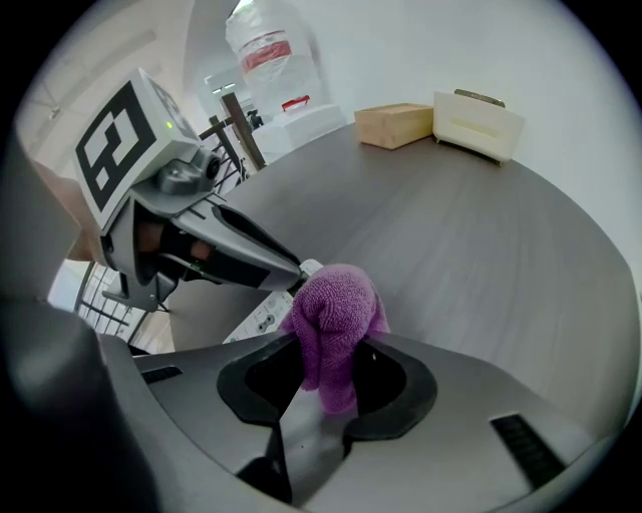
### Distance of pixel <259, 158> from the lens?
166.2 cm

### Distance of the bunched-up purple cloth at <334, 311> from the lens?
7.8 cm

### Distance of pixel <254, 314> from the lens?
14.6 cm

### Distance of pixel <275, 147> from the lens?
49.9 cm

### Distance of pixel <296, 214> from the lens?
23.0 cm

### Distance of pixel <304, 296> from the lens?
8.8 cm

